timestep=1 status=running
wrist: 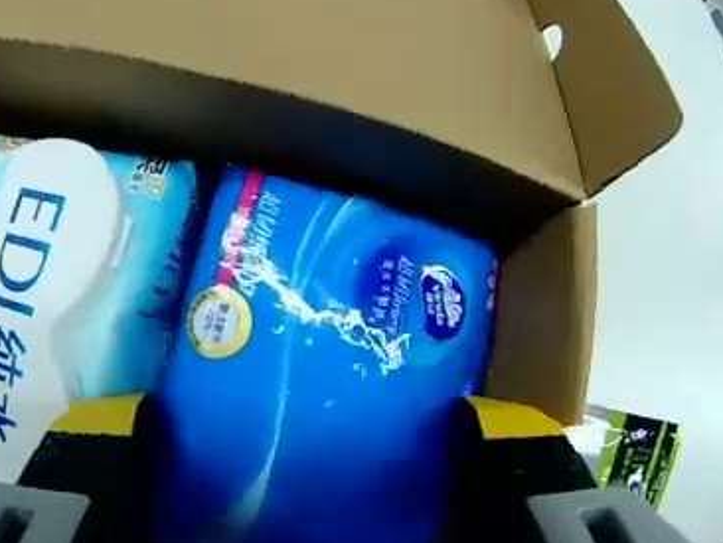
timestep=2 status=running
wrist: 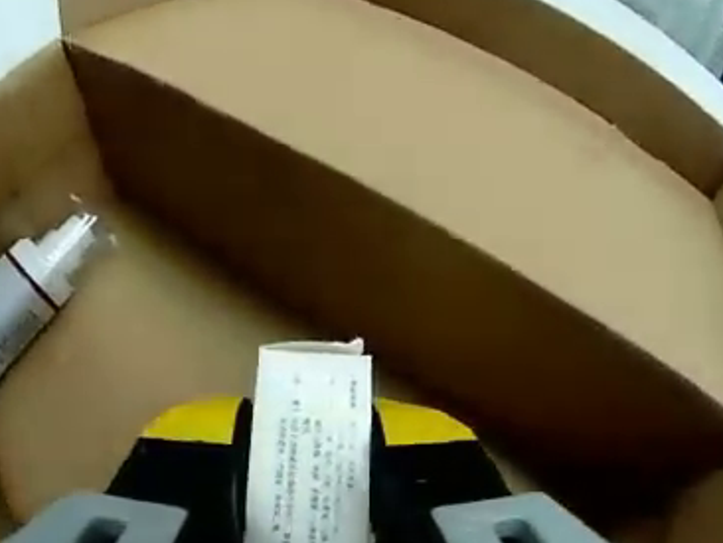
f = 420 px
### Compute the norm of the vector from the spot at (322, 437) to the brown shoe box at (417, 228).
About 5.3 cm, straight-line.

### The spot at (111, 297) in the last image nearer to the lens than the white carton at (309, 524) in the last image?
no

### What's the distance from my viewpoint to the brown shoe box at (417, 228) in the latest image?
Looks like 9.6 cm.

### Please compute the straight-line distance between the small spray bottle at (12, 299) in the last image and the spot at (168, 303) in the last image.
Just about 6.7 cm.

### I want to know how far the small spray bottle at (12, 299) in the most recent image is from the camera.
11.9 cm or so.

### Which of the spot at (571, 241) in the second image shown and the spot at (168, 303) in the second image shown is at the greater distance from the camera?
The spot at (168, 303) in the second image shown is deeper.

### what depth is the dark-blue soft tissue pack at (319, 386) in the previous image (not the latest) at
The dark-blue soft tissue pack at (319, 386) in the previous image (not the latest) sits about 10.6 cm away.

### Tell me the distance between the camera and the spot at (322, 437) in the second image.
9.0 cm, roughly.

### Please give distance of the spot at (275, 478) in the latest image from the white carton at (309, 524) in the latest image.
approx 1.3 cm

